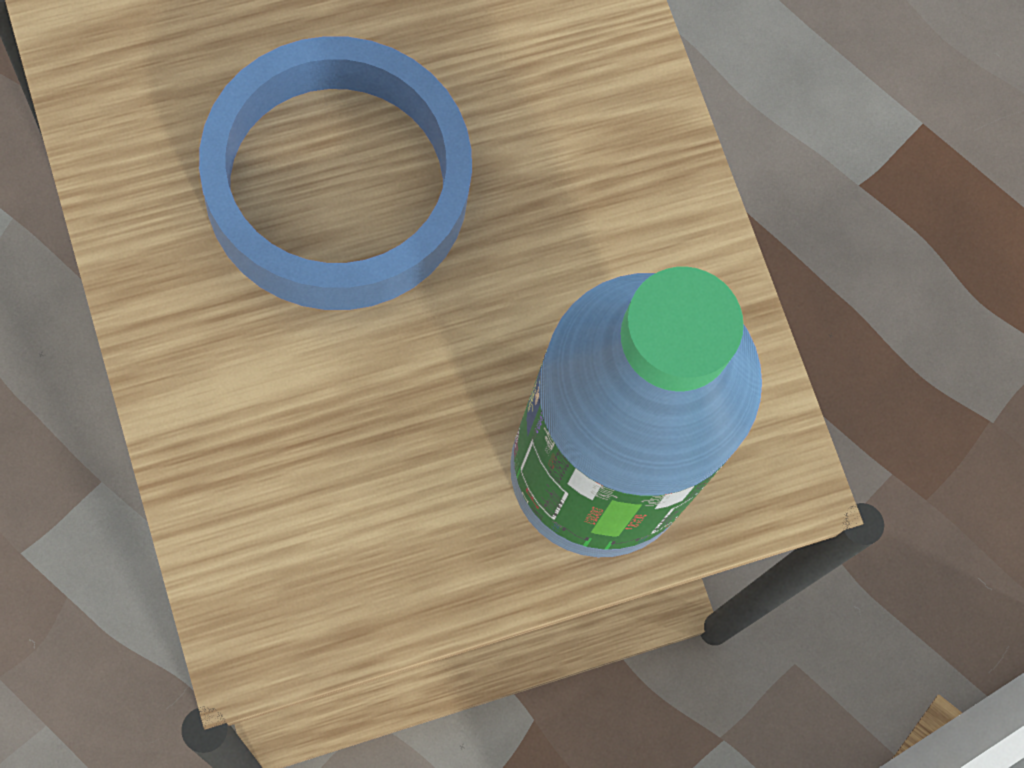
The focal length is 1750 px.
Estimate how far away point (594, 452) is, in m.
0.487
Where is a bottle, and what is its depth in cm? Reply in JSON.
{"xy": [634, 409], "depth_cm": 47.1}
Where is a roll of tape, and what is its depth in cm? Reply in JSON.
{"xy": [324, 73], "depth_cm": 62.5}
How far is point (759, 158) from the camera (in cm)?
93.5
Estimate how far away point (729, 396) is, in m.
0.478
